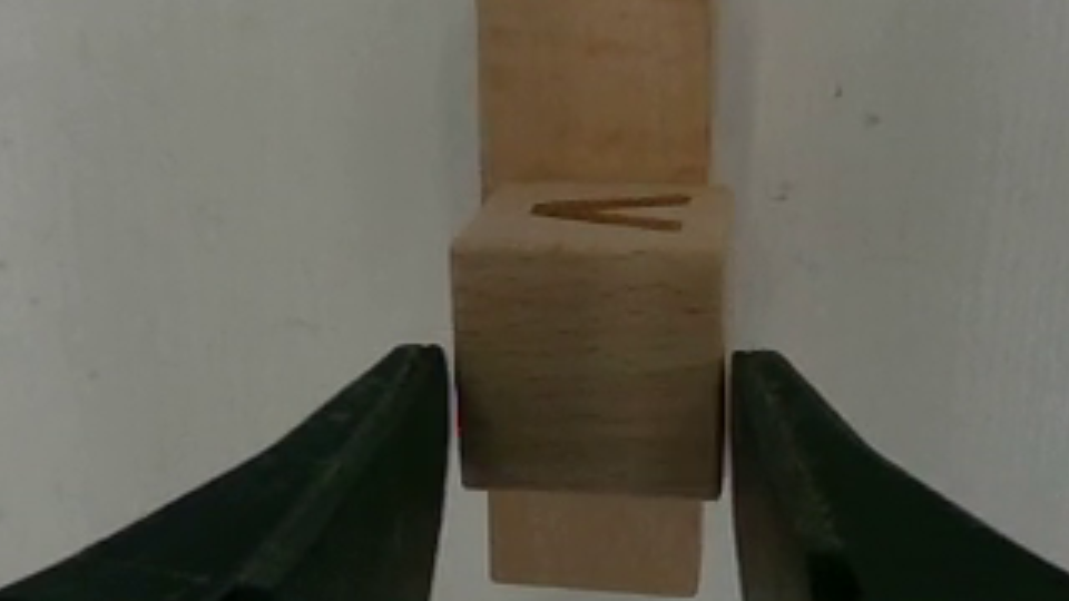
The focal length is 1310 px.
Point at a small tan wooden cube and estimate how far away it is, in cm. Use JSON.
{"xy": [586, 288], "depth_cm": 14.4}
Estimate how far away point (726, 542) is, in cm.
22.4
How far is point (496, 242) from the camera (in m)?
0.145
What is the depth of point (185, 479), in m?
0.232
